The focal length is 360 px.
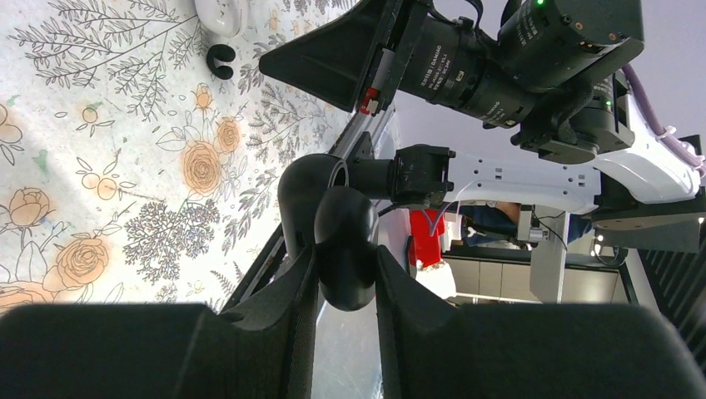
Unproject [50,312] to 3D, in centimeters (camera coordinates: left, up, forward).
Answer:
(2.9, -1.0, 3.4)

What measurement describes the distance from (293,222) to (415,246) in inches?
36.10

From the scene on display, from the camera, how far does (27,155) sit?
17.2 centimetres

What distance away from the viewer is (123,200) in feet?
0.715

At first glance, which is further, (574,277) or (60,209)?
(574,277)

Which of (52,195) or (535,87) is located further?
(535,87)

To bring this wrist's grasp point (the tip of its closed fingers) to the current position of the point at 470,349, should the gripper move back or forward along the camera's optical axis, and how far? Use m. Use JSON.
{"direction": "back", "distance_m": 0.110}

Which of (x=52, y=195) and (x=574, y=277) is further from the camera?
(x=574, y=277)

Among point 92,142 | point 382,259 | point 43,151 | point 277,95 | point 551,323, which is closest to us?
point 551,323

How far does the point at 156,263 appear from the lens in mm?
241

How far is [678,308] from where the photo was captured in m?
3.591

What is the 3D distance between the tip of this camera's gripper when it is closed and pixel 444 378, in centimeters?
10.2

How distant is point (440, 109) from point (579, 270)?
480.7 centimetres

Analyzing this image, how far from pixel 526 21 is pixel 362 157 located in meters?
0.397

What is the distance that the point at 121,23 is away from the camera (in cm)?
21.3

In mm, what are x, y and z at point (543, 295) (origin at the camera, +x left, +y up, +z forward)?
(-576, -282, 1086)

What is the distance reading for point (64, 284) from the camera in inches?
7.42

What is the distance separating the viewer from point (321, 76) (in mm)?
266

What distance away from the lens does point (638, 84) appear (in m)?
0.302

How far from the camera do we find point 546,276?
1.055 metres

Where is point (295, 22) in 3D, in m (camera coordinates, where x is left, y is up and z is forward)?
(0.066, 0.204, 0.402)

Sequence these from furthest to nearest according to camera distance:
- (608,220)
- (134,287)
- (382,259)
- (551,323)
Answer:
(608,220) > (134,287) > (382,259) > (551,323)

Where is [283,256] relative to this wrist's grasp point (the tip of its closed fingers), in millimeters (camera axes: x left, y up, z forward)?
(76, -40, 245)

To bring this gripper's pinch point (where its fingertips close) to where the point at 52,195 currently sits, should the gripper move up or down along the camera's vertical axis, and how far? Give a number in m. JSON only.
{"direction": "up", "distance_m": 0.023}

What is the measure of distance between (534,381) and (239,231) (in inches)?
12.40

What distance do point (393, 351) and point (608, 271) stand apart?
18.112 feet

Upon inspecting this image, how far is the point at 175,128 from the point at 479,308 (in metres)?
0.265
